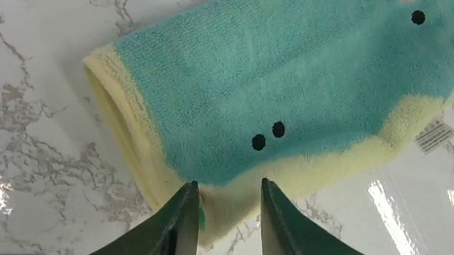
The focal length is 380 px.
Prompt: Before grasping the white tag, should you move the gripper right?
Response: Yes.

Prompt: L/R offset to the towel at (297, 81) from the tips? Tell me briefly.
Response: Approximately 37 millimetres to the right.

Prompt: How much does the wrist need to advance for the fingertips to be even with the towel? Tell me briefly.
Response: The towel is 76 millimetres ahead.

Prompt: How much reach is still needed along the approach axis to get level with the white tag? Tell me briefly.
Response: That'd be 107 millimetres.

